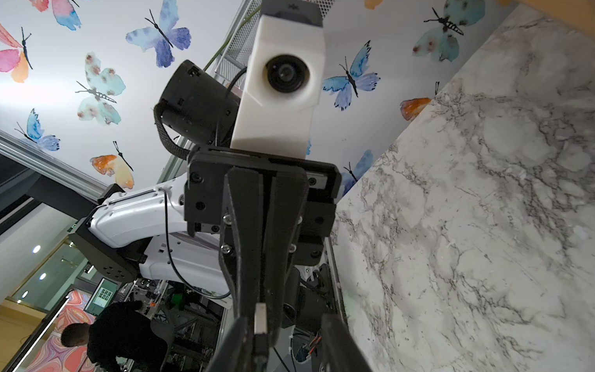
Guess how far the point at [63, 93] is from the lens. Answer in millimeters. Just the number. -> 574
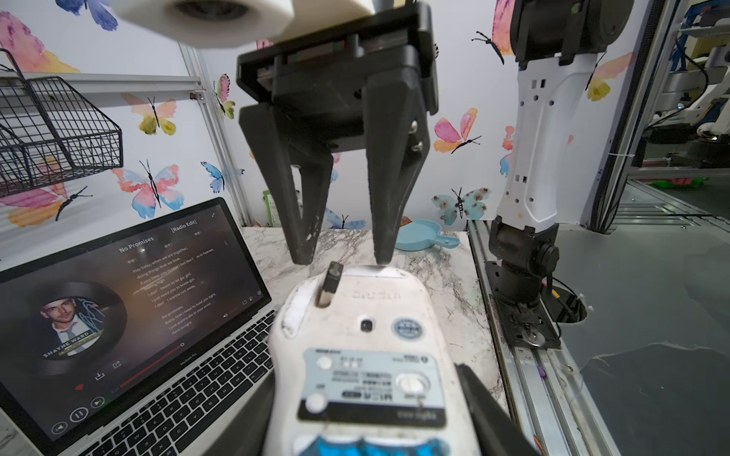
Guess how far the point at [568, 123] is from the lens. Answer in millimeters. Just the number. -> 298
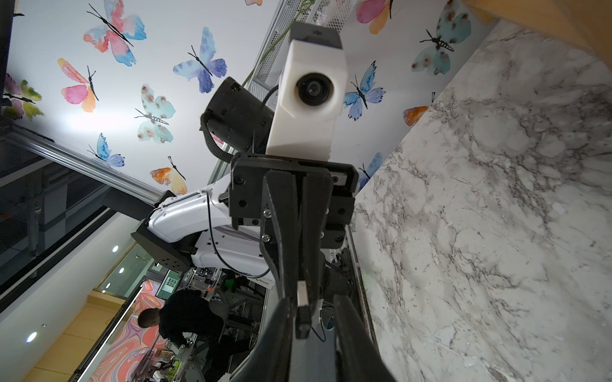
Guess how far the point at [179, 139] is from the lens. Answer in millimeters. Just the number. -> 640
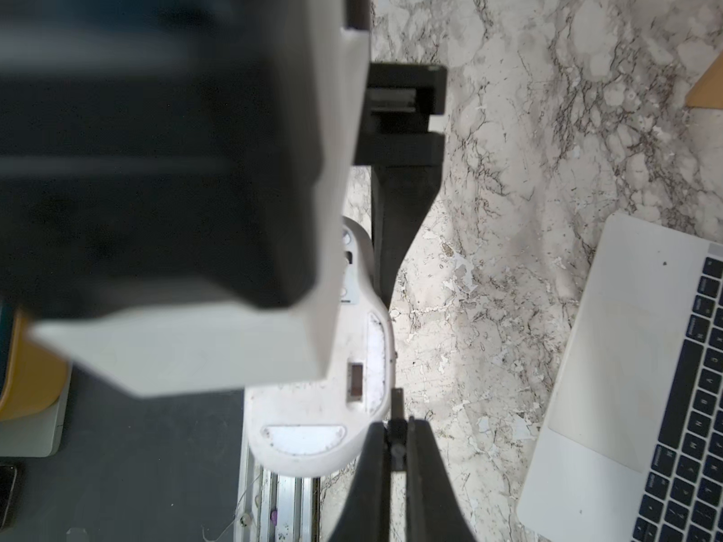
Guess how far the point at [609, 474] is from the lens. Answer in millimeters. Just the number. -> 259
